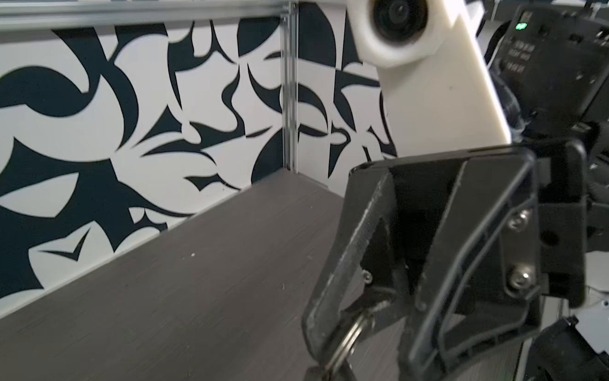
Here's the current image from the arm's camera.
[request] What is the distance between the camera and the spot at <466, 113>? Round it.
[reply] roughly 12 centimeters
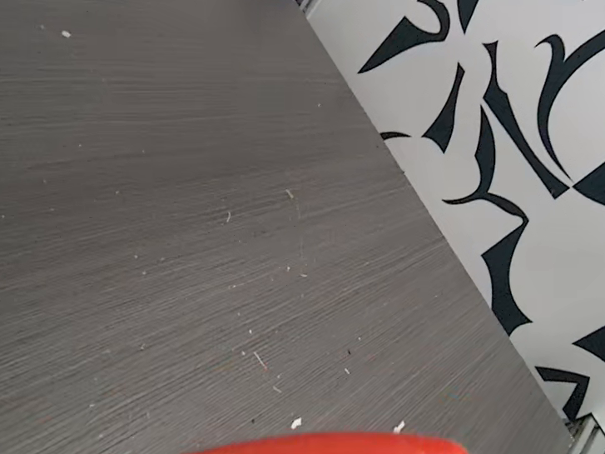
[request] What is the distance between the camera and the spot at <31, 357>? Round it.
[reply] roughly 37 centimeters
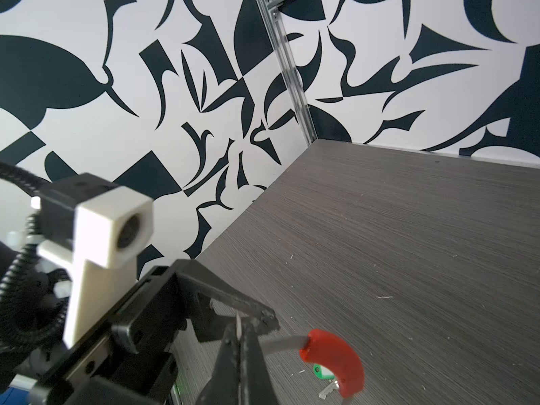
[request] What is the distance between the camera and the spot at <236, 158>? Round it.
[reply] roughly 72 centimeters
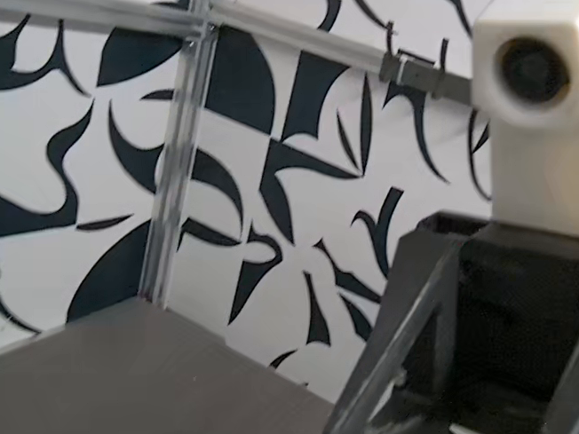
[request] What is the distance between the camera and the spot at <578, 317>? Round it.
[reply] roughly 17 centimeters
